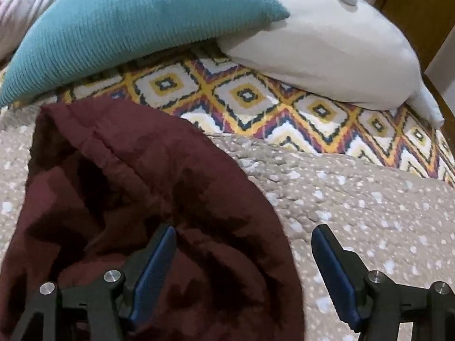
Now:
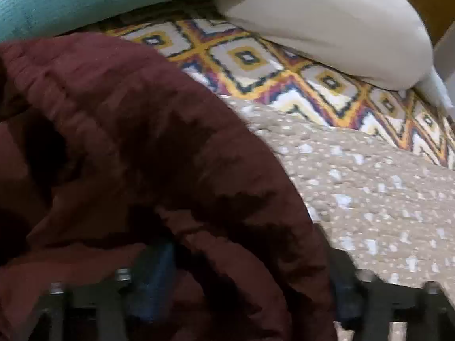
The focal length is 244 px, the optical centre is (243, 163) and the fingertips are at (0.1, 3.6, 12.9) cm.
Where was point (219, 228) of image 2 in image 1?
[220, 238]
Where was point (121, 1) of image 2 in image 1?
[136, 50]
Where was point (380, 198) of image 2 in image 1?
[360, 212]
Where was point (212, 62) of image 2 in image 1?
[217, 102]
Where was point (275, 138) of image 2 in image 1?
[268, 168]
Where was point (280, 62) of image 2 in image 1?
[276, 96]
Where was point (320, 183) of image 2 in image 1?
[305, 203]
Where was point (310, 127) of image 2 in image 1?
[299, 156]
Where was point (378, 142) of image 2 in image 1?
[362, 163]
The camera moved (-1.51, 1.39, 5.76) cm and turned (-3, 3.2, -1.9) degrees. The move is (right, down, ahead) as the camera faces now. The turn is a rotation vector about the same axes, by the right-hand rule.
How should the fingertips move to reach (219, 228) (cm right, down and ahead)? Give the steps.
In image 1: (220, 238)
Lens distortion: small
With the camera's turn undone = (220, 238) rotated by (3, -3.2, 1.9) degrees = (204, 224)
Disparity in x = 204 − 219 = -15 px
Pixels from centre = 204 − 243 = -39 px
Depth = (focal length × move right − pixels from centre × move ahead) / disparity = (244 × (-1.51) − (-39) × 5.76) / (-15) = (-368.44 − (-224.64)) / (-15) = -143.8 / (-15) = 9.6 cm
Right of the camera = (x − centre x) × depth / focal length = (219 − 243) × 9.6 / 244 = -0.9 cm
Down from the camera = (y − centre y) × depth / focal length = (228 − 163) × 9.6 / 244 = 2.6 cm
Offset = (right, down, depth) − fingertips = (-0.9, 2.6, 9.6) − (0.1, 3.6, 12.9) = (-1.0, -1.0, -3.3) cm
Is that point where the fingertips would close? no
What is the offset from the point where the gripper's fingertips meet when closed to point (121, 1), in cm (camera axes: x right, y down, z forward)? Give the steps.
In image 1: (136, 50)
Lens distortion: too large to triangulate
Depth by eye ≈ 19.9 cm
Right of the camera ≈ -13.5 cm
Down from the camera ≈ -17.9 cm
Offset = (right, down, depth) − fingertips = (-13.5, -17.9, 19.9) − (0.1, 3.6, 12.9) = (-13.6, -21.5, 7.0) cm
Is that point where the fingertips would close? no
